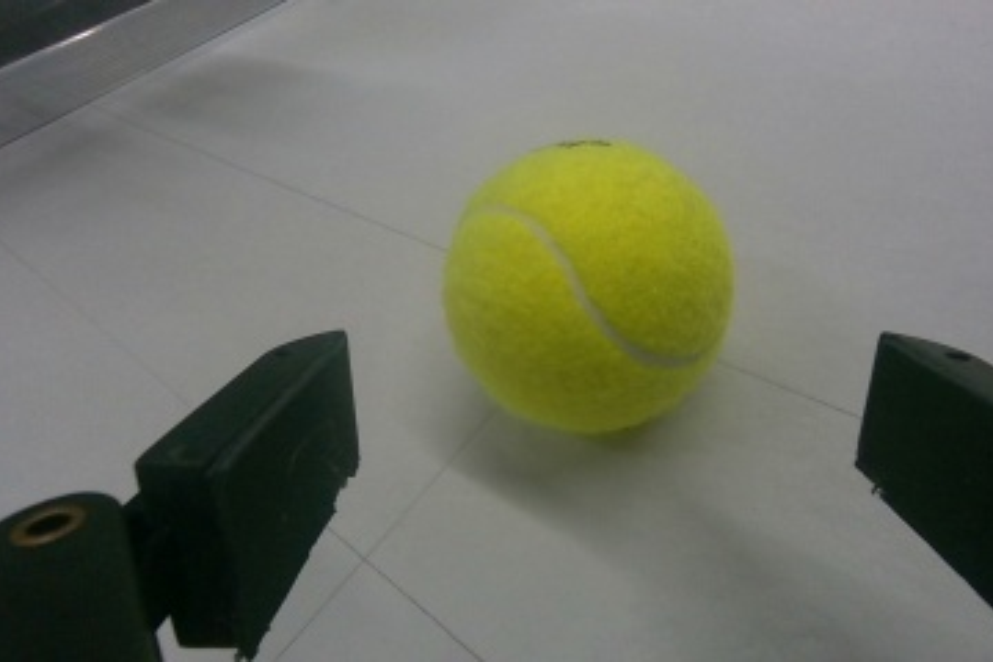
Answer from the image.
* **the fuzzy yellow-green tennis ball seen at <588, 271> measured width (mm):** 59
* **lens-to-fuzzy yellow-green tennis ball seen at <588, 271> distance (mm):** 111
